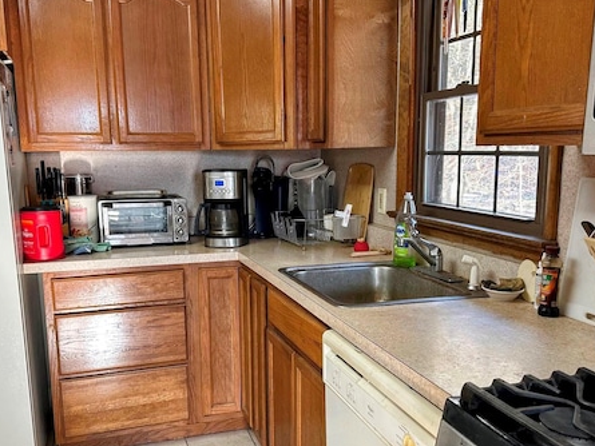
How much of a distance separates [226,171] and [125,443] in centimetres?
135

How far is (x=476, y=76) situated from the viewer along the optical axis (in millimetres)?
2135

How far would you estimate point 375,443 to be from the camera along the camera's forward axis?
1.32 metres

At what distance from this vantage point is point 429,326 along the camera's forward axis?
149 centimetres

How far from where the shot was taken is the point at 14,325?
2253mm

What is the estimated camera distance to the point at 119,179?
9.99 feet

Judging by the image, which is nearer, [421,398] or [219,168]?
[421,398]

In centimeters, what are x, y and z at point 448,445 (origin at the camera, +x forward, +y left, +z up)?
(95, -25, -36)

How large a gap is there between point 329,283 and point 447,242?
1.52 feet

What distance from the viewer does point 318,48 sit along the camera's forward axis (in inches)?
99.1

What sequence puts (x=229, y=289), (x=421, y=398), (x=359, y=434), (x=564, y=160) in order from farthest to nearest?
(x=229, y=289)
(x=564, y=160)
(x=359, y=434)
(x=421, y=398)

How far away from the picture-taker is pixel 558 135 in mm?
1249

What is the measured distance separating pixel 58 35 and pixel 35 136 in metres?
0.45

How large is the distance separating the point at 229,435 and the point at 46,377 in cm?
94

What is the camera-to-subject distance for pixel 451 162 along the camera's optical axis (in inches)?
91.7

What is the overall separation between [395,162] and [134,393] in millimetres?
1546

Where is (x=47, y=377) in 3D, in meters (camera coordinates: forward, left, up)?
(2.84, 1.23, -0.76)

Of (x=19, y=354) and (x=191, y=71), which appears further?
(x=191, y=71)

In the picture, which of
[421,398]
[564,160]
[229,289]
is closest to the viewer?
[421,398]

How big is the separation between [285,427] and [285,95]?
1.39 metres

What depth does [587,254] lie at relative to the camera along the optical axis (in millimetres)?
1551

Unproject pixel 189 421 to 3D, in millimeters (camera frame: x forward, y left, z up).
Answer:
(2717, 509, -933)

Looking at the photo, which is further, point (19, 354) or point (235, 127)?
point (235, 127)
